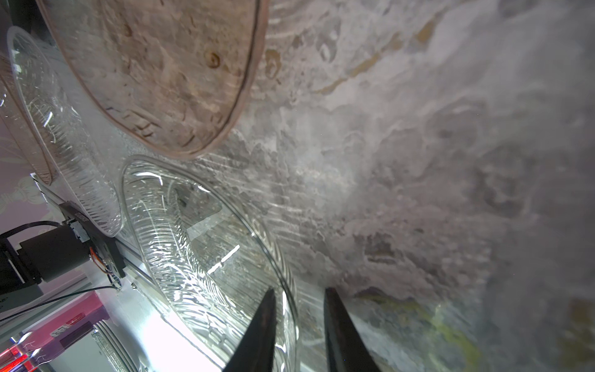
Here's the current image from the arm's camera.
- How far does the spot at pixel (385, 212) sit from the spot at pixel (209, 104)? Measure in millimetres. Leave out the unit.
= 86
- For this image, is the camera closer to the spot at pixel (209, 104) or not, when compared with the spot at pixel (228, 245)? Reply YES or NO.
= YES.
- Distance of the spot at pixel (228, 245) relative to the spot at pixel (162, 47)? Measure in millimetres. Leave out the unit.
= 103
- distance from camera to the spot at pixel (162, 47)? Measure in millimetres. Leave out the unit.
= 99
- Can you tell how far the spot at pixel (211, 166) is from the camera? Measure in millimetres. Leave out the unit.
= 112
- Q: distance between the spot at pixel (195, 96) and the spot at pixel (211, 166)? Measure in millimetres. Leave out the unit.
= 33
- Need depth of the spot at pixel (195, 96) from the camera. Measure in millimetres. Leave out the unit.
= 99
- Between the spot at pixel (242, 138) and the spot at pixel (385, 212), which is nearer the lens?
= spot at pixel (385, 212)
